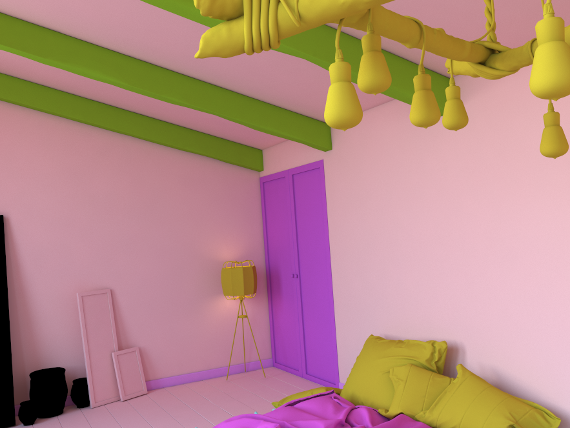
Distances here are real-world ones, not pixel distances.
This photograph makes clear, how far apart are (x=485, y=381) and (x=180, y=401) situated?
11.8ft

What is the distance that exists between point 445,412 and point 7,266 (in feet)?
16.0

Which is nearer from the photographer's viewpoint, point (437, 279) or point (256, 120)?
point (437, 279)

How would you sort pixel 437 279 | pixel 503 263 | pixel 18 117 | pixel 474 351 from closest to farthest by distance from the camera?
1. pixel 503 263
2. pixel 474 351
3. pixel 437 279
4. pixel 18 117

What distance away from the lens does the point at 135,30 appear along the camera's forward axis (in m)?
4.69

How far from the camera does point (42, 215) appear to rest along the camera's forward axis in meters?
6.56

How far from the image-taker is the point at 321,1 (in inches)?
56.6

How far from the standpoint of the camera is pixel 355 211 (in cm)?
586

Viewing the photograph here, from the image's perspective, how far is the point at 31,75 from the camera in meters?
6.24

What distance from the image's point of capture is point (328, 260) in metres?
6.36

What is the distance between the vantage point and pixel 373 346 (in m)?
5.05

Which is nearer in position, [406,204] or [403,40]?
[403,40]

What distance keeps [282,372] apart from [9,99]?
458cm

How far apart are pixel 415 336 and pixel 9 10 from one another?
4.42 meters

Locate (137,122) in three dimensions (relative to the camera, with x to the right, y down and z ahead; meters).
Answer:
(-1.79, -1.11, 7.00)

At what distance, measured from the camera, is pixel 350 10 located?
4.71 ft

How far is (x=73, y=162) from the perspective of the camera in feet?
22.1

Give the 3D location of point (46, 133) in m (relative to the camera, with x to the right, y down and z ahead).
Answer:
(-2.74, -0.92, 6.64)

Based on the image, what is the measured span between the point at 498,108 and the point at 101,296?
4825 mm

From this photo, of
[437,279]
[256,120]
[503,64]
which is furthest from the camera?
[256,120]

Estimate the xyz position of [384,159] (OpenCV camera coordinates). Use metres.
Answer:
(0.94, -0.51, 5.40)

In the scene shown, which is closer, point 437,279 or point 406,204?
point 437,279

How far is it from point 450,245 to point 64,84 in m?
4.49
